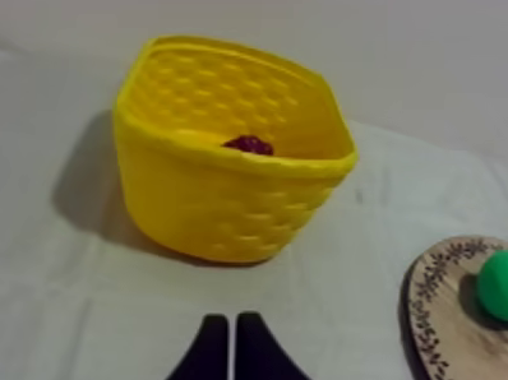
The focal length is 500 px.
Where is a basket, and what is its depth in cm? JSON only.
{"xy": [225, 191], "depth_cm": 34.8}
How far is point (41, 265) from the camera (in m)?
0.364
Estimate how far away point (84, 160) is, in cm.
48.0
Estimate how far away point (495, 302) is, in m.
0.406
